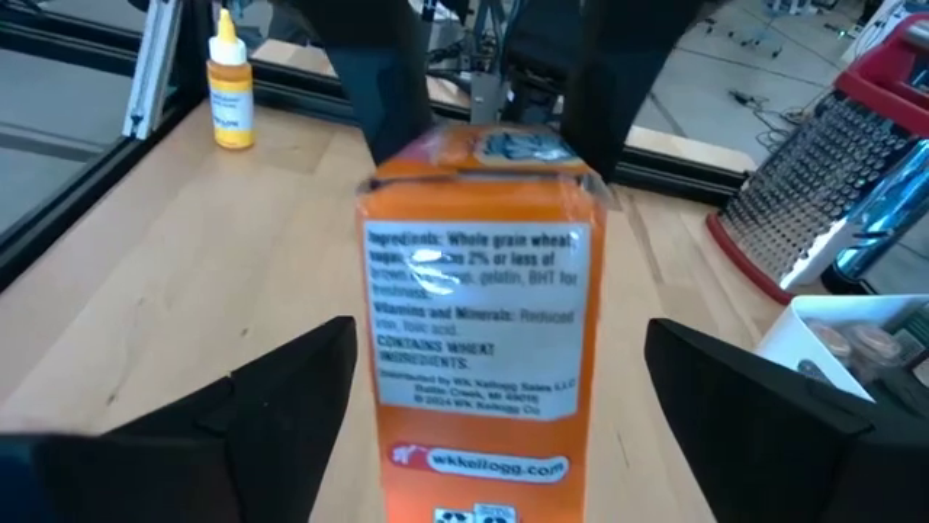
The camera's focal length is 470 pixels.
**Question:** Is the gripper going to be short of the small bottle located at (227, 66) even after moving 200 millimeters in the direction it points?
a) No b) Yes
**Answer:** b)

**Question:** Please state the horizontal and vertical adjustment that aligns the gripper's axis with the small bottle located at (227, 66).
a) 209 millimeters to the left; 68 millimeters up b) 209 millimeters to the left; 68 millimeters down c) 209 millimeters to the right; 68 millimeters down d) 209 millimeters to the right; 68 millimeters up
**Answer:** a)

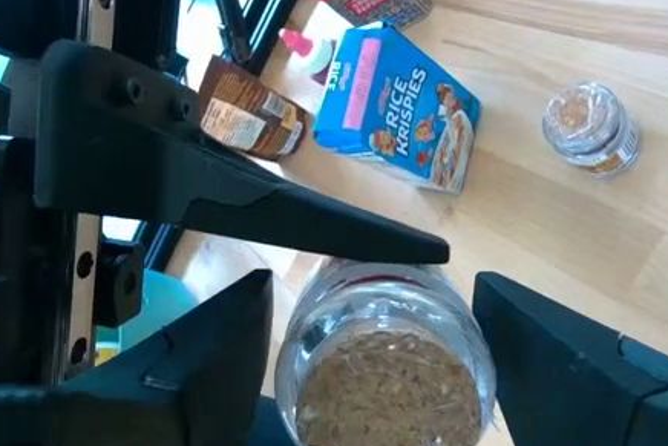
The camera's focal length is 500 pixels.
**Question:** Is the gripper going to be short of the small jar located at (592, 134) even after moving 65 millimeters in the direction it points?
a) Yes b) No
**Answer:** a)

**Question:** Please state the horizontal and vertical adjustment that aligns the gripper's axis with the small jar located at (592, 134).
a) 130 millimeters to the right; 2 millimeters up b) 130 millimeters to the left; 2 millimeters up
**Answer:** a)

